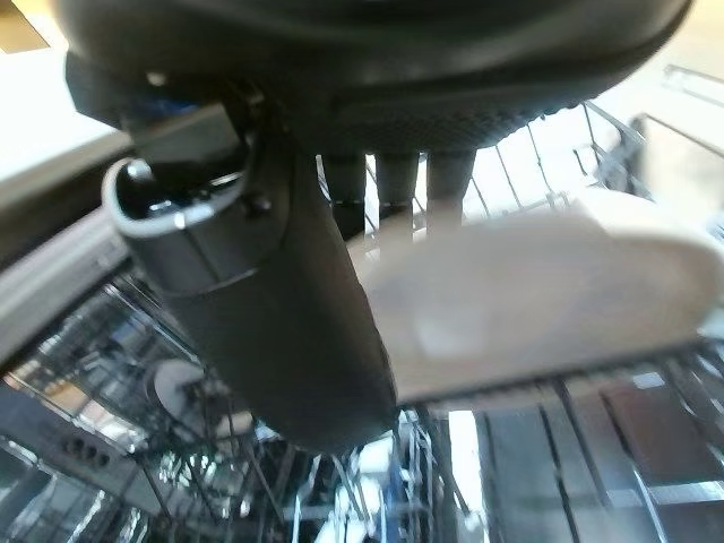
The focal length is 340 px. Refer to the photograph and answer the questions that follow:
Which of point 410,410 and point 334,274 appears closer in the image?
point 334,274

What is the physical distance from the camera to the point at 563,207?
11.2 centimetres

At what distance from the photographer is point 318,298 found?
0.202 ft

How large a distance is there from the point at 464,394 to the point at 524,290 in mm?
52

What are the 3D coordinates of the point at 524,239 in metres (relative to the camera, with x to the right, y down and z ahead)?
(0.056, -0.015, 0.117)

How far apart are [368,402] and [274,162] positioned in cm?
5.7

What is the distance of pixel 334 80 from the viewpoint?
5.0cm

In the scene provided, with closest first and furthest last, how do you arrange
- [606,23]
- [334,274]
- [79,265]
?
[606,23]
[334,274]
[79,265]

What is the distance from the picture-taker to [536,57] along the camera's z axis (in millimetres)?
46

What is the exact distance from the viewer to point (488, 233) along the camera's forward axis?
118 mm

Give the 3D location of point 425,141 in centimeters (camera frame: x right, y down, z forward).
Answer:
(1.4, -3.0, 7.3)

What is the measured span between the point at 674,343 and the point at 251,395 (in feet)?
0.47

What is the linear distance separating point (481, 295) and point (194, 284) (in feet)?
0.34

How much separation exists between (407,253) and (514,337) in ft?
0.17

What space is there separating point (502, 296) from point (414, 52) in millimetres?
100

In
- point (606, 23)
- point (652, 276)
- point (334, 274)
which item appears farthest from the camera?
point (652, 276)

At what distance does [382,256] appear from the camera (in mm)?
126

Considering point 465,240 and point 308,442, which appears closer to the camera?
point 308,442

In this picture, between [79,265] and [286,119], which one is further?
[79,265]

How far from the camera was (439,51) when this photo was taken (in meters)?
0.04

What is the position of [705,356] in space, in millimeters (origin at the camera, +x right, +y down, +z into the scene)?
(119, 26, 118)

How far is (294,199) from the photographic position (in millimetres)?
54

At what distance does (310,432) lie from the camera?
8.1 centimetres
